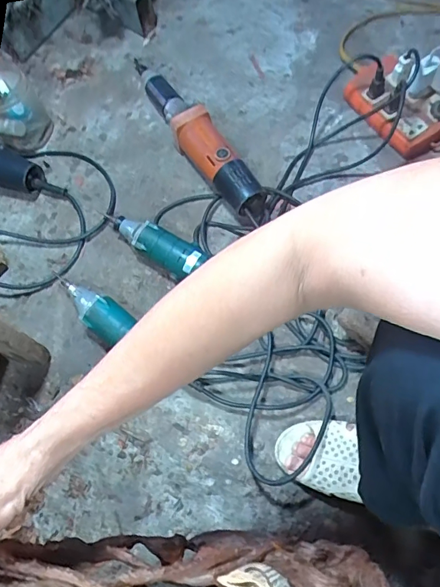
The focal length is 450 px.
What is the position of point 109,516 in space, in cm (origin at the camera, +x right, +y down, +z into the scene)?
(-14.0, 28.2, 57.0)

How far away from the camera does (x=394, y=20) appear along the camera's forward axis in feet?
2.54

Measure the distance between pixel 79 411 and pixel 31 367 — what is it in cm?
39.1

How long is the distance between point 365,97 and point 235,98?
0.750ft

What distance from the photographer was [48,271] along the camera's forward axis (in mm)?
711

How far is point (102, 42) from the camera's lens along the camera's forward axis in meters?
0.90

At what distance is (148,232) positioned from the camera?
66.2 centimetres

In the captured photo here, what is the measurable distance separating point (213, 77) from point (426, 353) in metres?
0.80

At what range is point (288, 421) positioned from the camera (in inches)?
23.71

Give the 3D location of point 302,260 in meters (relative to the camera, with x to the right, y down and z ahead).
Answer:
(0.046, -0.018, 0.251)

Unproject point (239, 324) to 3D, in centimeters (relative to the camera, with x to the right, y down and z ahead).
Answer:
(1.2, 1.9, 27.4)

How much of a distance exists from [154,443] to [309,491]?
0.21 metres

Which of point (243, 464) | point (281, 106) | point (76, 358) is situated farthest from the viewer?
point (281, 106)

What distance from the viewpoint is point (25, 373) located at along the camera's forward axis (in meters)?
0.65

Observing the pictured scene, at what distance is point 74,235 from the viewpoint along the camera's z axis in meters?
0.73

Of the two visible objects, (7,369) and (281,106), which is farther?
(281,106)

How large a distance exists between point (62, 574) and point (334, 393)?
1.243ft

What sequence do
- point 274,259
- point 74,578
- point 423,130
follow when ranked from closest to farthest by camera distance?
point 274,259 < point 74,578 < point 423,130

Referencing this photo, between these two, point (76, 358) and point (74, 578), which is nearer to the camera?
point (74, 578)

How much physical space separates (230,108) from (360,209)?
2.095 feet

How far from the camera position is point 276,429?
1.974 ft

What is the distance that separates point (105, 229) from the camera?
72.1 cm

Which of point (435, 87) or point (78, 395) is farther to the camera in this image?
point (435, 87)
